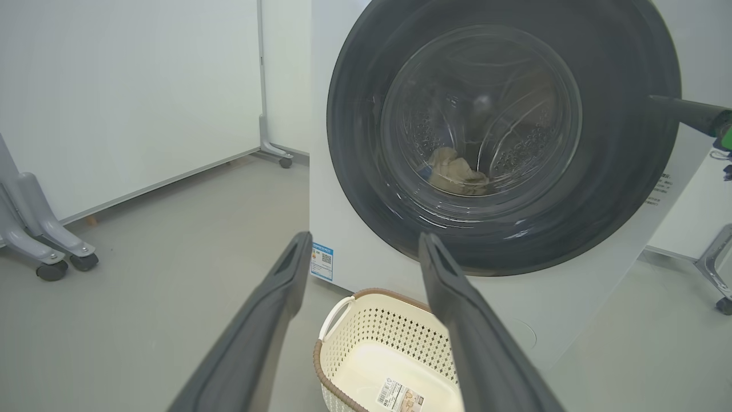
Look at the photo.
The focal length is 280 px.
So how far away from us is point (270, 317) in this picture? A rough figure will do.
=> 7 centimeters
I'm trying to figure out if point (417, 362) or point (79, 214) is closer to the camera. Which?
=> point (417, 362)
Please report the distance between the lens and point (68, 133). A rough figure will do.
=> 76 centimeters
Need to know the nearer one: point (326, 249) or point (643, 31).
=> point (643, 31)
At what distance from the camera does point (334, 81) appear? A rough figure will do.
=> 46 centimeters
